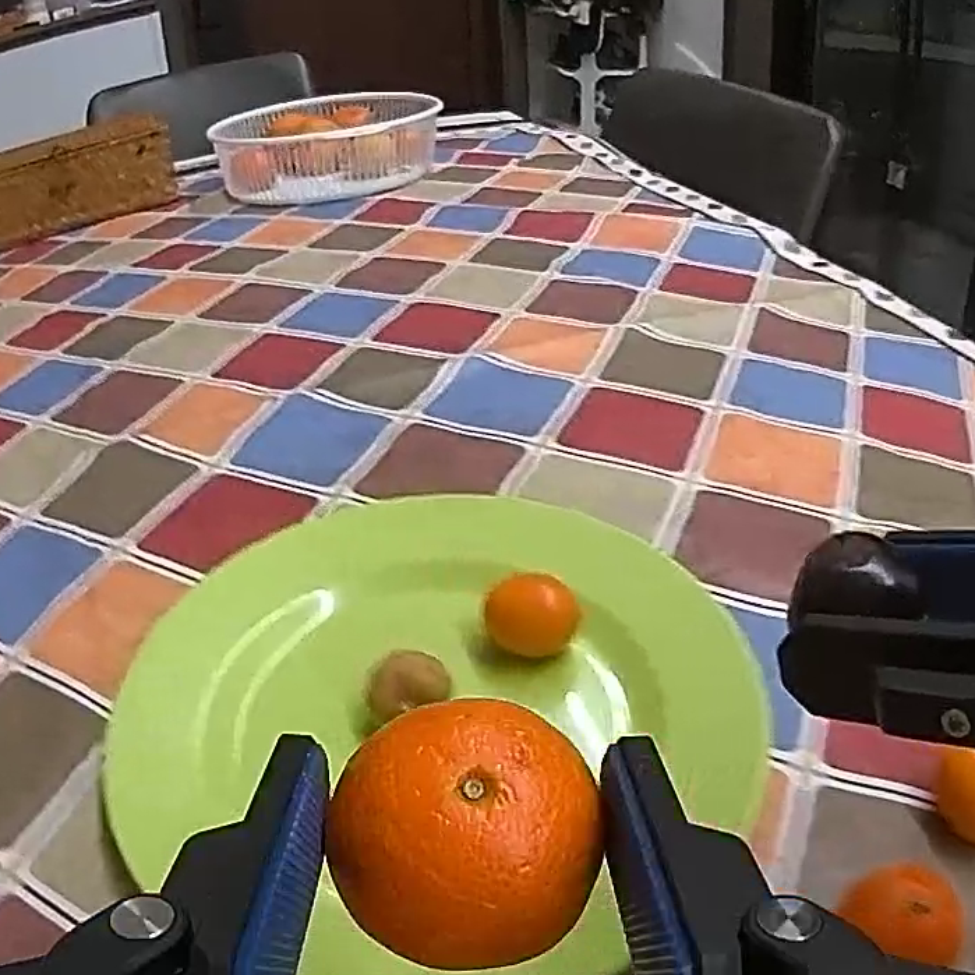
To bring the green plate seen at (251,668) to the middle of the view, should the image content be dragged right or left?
right
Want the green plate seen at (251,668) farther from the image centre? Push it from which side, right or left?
right
